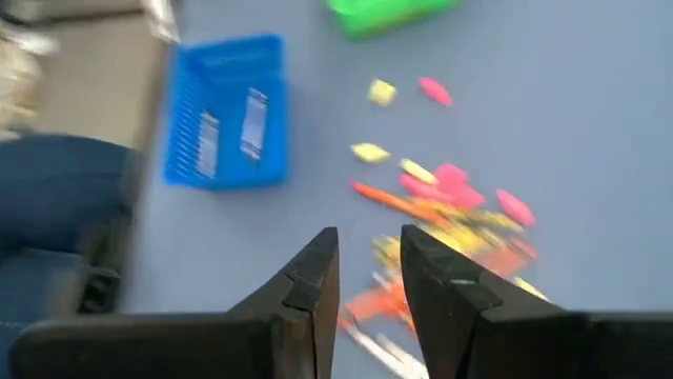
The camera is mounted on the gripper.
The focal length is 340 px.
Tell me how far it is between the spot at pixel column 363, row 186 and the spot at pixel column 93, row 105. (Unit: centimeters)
157.3
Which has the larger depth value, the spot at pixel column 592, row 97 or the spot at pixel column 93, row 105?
spot at pixel column 93, row 105
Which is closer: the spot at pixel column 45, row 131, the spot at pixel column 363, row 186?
spot at pixel column 363, row 186
